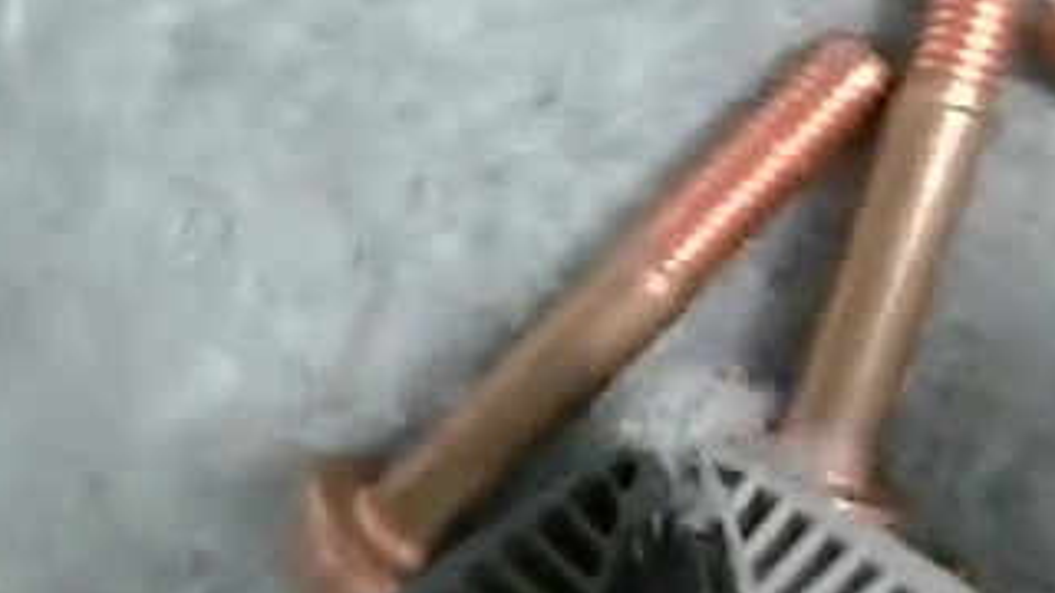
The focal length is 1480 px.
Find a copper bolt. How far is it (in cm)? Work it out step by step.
Position in the image: (370, 525)
Edges: (305, 581), (869, 50)
Size in the image = sqrt((869 - 305)^2 + (581 - 50)^2) = 775 px
Real size ≈ 7.5 cm
Depth = focal length * real size / size in the image = 1480 * 7.5 / 775 = 14.3 cm
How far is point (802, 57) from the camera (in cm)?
14.5
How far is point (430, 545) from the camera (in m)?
0.145
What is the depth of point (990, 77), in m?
0.139
